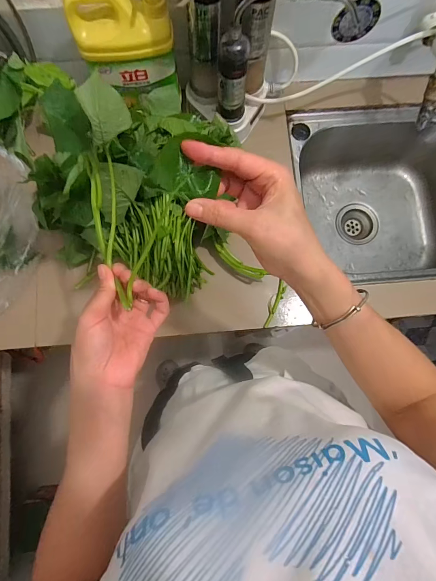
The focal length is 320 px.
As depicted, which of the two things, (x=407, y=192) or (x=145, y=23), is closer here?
(x=145, y=23)

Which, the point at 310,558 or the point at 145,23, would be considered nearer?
the point at 310,558

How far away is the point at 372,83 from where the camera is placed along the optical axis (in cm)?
65.8

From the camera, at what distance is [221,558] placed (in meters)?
0.176

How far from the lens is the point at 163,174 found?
25.4 centimetres

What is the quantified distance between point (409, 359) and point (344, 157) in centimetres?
66.0

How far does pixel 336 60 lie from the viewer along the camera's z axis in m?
0.642

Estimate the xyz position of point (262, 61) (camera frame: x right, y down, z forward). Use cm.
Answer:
(7.5, -38.3, 52.8)

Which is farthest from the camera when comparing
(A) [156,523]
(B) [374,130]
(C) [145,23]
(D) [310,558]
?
(B) [374,130]

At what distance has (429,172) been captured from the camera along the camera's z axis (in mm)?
767

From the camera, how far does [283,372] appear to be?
17.60 inches

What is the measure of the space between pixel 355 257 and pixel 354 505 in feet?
2.321

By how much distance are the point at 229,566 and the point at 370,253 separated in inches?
31.19

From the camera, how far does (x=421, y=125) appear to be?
1.852 feet

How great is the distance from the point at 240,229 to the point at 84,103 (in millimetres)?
152

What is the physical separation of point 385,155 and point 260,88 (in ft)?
1.354

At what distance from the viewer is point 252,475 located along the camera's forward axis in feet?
0.704

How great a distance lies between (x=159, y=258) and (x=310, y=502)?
39.3cm

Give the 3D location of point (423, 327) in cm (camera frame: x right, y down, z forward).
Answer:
(93.0, 16.6, 143.3)

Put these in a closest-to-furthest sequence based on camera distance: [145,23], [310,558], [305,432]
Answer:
[310,558], [305,432], [145,23]

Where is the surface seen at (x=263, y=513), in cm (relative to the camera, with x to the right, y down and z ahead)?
(2.7, 13.4, 19.0)

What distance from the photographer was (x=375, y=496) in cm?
18.1

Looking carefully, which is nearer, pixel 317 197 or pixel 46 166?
pixel 46 166
